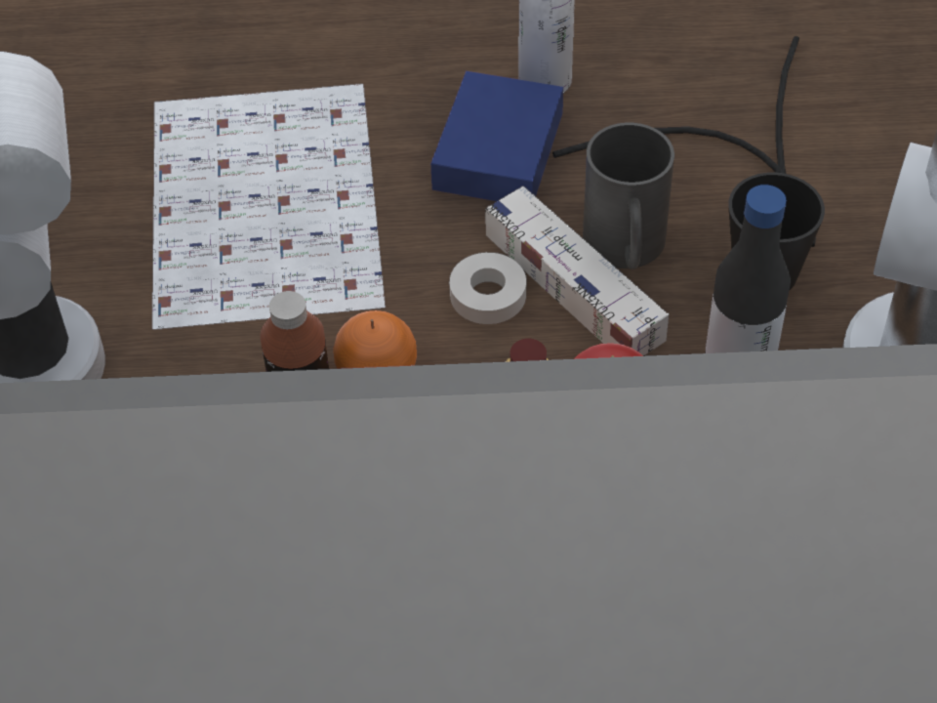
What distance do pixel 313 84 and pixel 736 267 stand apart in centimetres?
56.9

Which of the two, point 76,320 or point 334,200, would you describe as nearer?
point 76,320

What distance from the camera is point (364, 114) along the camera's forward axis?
173.3 centimetres

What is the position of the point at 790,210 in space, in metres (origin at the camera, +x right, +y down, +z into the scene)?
(0.290, -0.127, 1.568)

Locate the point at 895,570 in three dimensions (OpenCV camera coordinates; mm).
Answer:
(254, 130, 1035)

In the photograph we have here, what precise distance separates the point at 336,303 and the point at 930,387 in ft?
2.551

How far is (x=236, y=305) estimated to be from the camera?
1581mm

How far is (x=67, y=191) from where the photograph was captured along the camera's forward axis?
4.304 ft

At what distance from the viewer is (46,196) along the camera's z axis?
1.311 metres

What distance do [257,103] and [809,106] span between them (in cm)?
55.1

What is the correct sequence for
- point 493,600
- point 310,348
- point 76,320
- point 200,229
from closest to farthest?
1. point 493,600
2. point 310,348
3. point 76,320
4. point 200,229

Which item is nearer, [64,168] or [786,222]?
[64,168]

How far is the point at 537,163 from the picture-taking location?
1.635 m

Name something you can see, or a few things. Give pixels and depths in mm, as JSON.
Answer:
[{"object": "mug", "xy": [624, 207], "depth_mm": 1536}]

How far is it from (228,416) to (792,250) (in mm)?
751

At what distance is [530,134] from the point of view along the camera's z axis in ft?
5.444

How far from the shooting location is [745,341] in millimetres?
1423

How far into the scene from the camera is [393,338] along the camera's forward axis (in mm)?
1474
